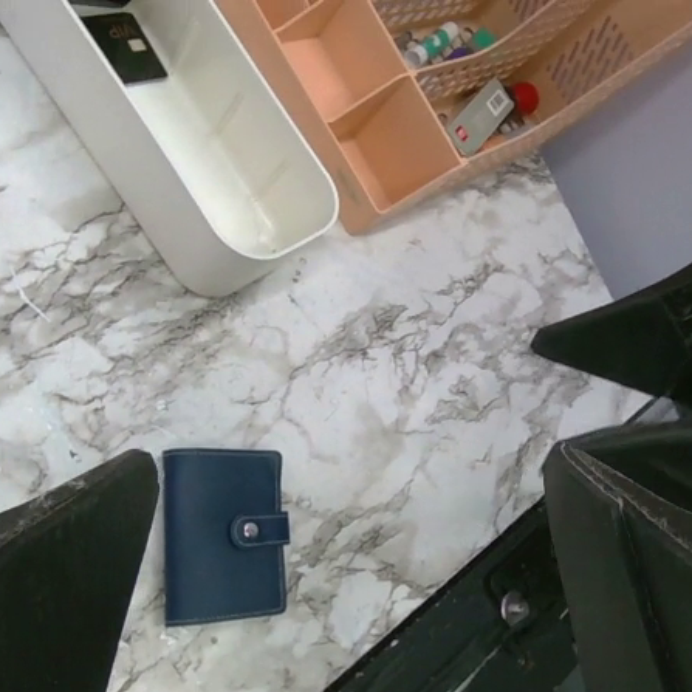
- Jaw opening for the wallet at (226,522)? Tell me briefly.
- Edge to edge, the wallet at (226,522) spans 0.077 m.
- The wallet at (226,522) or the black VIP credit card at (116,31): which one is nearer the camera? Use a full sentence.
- Depth-wise, of the wallet at (226,522) and the black VIP credit card at (116,31), the nearer is the wallet.
